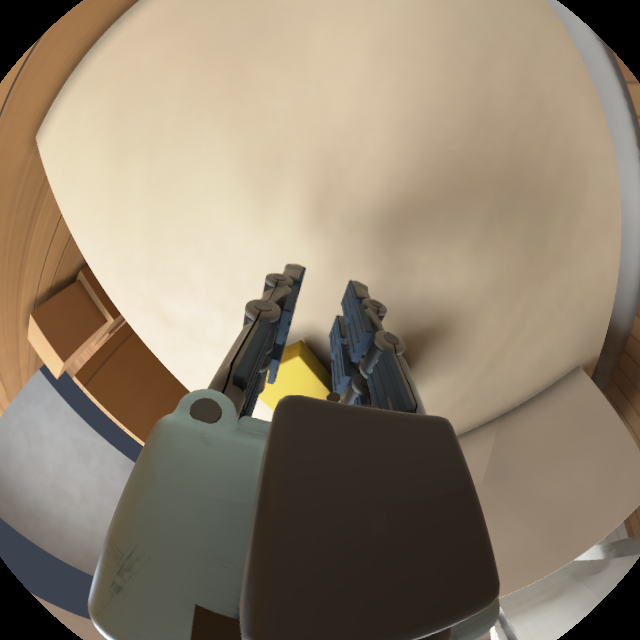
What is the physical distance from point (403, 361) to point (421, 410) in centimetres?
6.9

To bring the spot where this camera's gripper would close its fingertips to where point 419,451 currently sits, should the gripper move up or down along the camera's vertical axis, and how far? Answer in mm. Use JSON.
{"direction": "down", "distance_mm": 20}

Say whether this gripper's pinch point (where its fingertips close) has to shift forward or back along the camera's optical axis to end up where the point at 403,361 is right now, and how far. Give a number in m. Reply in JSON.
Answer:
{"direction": "forward", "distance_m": 0.095}

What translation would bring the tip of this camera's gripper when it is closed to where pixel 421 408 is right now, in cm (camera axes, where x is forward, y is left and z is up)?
(3.7, -9.0, -7.8)

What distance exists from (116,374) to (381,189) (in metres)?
0.855

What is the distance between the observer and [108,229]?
0.185m

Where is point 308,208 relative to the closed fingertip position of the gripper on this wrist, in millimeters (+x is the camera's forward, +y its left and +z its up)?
(35, 8, 91)

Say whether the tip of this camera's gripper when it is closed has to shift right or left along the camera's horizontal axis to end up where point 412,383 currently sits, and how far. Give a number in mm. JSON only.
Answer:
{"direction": "right", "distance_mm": 91}

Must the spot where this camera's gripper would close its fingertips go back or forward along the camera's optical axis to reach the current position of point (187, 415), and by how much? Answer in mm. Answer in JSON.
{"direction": "back", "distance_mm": 104}

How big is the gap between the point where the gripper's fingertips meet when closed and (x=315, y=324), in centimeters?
9.3

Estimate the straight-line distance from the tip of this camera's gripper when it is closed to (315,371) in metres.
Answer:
0.109

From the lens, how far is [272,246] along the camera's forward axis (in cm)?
20.2

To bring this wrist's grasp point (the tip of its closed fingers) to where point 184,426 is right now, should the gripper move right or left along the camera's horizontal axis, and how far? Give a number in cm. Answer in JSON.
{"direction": "left", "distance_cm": 2.7}

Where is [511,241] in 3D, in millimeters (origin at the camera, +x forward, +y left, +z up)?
(185, -199, 82)

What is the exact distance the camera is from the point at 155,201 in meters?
0.175

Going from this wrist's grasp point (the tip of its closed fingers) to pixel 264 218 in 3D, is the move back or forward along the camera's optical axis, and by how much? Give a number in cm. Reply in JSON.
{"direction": "forward", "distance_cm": 3.9}

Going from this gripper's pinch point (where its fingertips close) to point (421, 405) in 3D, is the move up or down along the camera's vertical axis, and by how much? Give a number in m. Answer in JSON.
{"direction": "down", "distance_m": 0.078}

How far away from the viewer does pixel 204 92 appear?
0.406 ft

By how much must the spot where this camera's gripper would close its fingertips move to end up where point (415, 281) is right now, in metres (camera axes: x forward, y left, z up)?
(0.065, -0.093, 0.036)
